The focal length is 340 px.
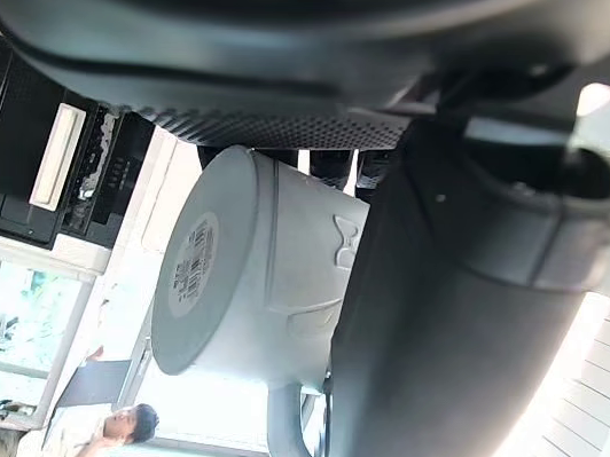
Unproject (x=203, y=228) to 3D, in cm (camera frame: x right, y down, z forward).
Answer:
(-2.9, 0.0, 9.8)

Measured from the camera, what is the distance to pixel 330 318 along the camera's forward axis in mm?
84

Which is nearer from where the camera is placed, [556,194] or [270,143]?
[556,194]

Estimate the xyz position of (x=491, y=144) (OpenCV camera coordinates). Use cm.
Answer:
(2.6, -1.2, 4.8)

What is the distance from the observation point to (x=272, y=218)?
82mm

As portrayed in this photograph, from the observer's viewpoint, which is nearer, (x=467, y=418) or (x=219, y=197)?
(x=467, y=418)

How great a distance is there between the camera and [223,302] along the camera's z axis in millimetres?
77

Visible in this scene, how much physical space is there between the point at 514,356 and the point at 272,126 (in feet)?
0.227

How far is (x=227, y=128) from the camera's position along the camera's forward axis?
3.56 inches

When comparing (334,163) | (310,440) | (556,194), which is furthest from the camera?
(334,163)

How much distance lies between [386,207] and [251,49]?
31mm

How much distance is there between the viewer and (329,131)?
0.081m

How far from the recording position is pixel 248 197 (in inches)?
3.32

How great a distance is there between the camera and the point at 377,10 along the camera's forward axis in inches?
1.60

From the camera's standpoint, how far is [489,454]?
5.9 cm

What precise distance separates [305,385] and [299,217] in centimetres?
4.5

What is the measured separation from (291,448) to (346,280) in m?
0.048

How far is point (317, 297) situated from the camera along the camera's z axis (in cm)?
8.4

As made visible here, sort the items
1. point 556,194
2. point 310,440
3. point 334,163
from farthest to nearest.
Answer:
1. point 334,163
2. point 310,440
3. point 556,194

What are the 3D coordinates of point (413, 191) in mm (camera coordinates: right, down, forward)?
(17, -6, 52)

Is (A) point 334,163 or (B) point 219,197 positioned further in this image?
(A) point 334,163

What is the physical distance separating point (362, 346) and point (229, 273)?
3.5 cm
